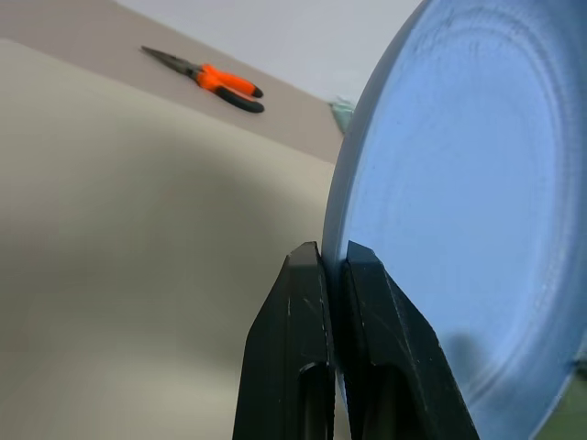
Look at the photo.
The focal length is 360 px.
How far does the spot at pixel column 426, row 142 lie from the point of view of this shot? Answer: 12.3 centimetres.
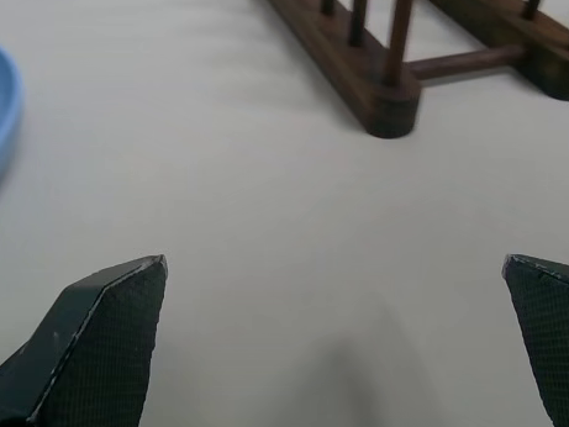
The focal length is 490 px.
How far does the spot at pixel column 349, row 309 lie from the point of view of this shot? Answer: 14.2 centimetres.
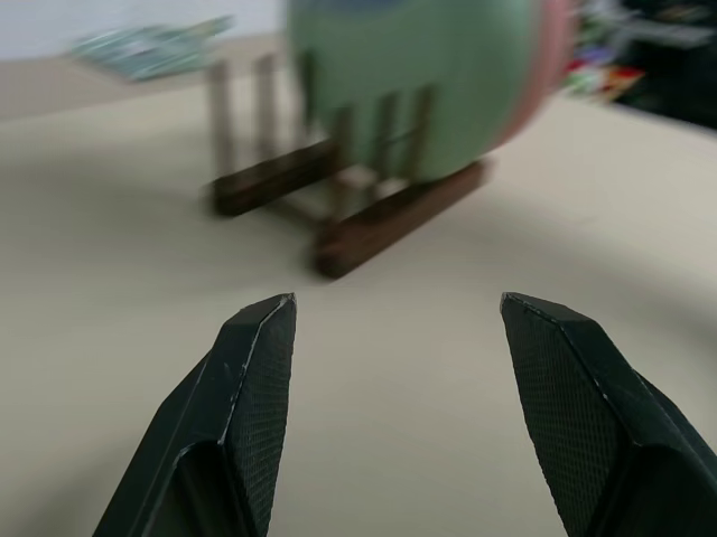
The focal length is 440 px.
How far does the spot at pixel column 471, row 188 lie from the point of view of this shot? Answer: 37.7 centimetres.
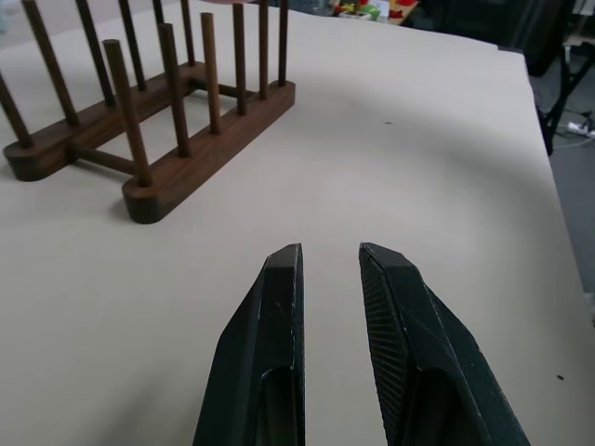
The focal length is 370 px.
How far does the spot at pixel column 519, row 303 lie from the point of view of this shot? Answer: 18.9 centimetres.
